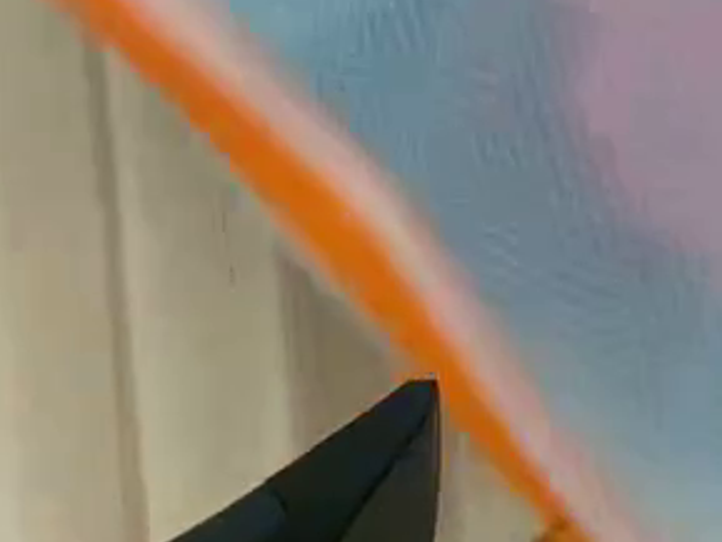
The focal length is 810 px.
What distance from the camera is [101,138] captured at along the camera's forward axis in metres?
0.279

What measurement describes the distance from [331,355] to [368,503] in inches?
7.51

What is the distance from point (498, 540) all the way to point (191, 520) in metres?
0.100

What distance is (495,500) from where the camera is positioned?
0.251m

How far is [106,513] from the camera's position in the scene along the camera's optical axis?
0.931ft

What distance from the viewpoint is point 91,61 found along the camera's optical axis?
0.280m

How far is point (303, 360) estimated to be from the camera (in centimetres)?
26.5

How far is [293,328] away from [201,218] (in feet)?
0.150

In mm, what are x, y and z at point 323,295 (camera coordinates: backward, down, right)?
(-262, 8, -10)

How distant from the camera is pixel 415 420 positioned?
0.090 metres

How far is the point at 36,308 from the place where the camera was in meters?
0.287

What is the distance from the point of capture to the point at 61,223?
0.284 m

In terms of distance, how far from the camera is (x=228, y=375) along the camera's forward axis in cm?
27.1

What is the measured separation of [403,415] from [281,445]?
18.2cm

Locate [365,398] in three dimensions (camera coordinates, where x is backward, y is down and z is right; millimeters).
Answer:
(-260, 40, 3)

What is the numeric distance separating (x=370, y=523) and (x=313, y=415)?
19.4 cm

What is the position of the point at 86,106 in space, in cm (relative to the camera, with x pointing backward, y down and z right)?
(-28.1, -5.3, -8.6)

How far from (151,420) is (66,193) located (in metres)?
0.079
